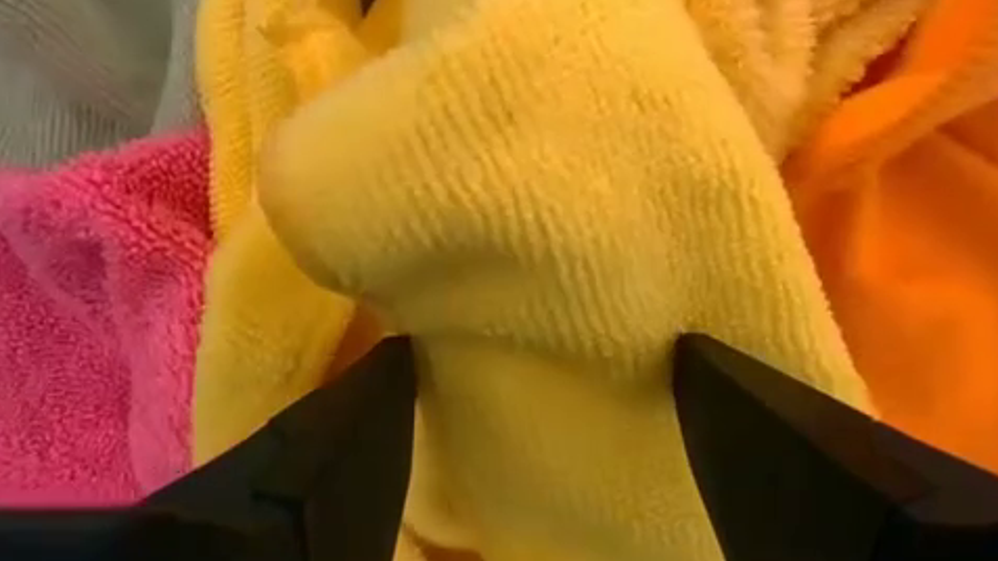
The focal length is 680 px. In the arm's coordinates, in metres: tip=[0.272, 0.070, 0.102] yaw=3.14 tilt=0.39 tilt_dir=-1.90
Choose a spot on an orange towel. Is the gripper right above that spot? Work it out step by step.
Orange towel: pixel (984, 220)
Spot straight below the gripper: (540, 376)
Offset right in the picture ≈ 0.117 m
Offset up in the picture ≈ 0.029 m
Picture right, in the arm's axes = (cos(yaw), sin(yaw)) = (cos(3.14), sin(3.14)) = (-1.000, 0.002)
Picture up, in the arm's axes = (-sin(yaw), cos(yaw)) = (-0.002, -1.000)
Move = offset right × picture right + offset up × picture up = 0.117 × (-1.000, 0.002) + 0.029 × (-0.002, -1.000) = (-0.117, -0.029) m
Goal = tip + move = (0.272, 0.070) + (-0.117, -0.029) = (0.155, 0.041) m
Length of the move = √((-0.117)² + (-0.029)²) = 0.121 m
Lined up (within 0.02 m)? 0.121 ≥ 0.02, so no
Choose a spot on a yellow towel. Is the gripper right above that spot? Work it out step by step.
Yellow towel: pixel (542, 202)
Spot straight below the gripper: (540, 376)
Offset right in the picture ≈ -0.003 m
Offset up in the picture ≈ 0.026 m
Picture right, in the arm's axes = (cos(yaw), sin(yaw)) = (cos(3.14), sin(3.14)) = (-1.000, 0.002)
Picture up, in the arm's axes = (-sin(yaw), cos(yaw)) = (-0.002, -1.000)
Move = offset right × picture right + offset up × picture up = -0.003 × (-1.000, 0.002) + 0.026 × (-0.002, -1.000) = (0.003, -0.026) m
Goal = tip + move = (0.272, 0.070) + (0.003, -0.026) = (0.275, 0.044) m
Length of the move = √(0.003² + (-0.026)²) = 0.026 m
Lined up (within 0.02 m)? 0.026 ≥ 0.02, so no
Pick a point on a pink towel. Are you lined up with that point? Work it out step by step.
Pink towel: pixel (76, 325)
Spot straight below the gripper: (540, 376)
Offset right in the picture ≈ -0.100 m
Offset up in the picture ≈ 0.003 m
Picture right, in the arm's axes = (cos(yaw), sin(yaw)) = (cos(3.14), sin(3.14)) = (-1.000, 0.002)
Picture up, in the arm's axes = (-sin(yaw), cos(yaw)) = (-0.002, -1.000)
Move = offset right × picture right + offset up × picture up = -0.100 × (-1.000, 0.002) + 0.003 × (-0.002, -1.000) = (0.100, -0.003) m
Goal = tip + move = (0.272, 0.070) + (0.100, -0.003) = (0.372, 0.067) m
Length of the move = √(0.100² + (-0.003)²) = 0.100 m
Lined up (within 0.02 m)? 0.100 ≥ 0.02, so no
